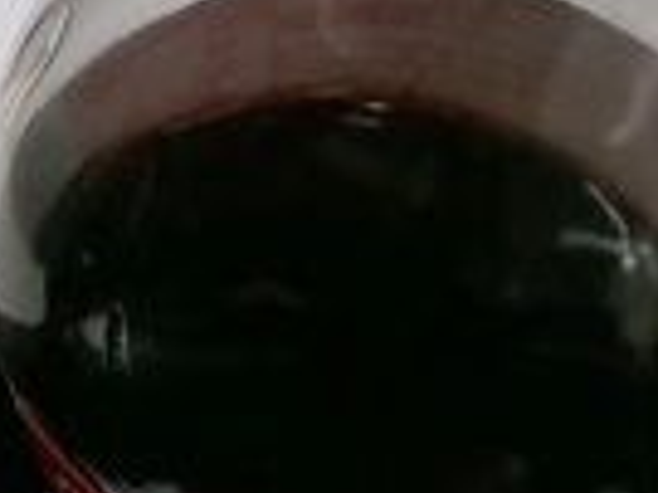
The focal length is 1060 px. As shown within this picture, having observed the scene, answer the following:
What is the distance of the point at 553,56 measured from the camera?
0.070 meters

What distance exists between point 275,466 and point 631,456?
0.024m

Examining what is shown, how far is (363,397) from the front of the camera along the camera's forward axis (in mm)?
69

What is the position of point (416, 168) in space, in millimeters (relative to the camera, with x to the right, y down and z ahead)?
(6, -5, 69)

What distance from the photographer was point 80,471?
7.7 centimetres

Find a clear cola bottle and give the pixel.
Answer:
(411, 373)

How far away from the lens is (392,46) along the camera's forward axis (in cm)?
7.0

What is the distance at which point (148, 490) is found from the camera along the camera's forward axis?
7.2 cm

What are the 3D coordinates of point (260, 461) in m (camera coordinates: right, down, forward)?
(-0.005, 0.014, 0.070)

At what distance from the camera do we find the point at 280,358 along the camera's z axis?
69mm

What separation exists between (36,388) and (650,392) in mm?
44

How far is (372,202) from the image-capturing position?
6.9 cm

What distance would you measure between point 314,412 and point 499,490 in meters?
0.013

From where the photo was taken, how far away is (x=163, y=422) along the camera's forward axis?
7.1 centimetres
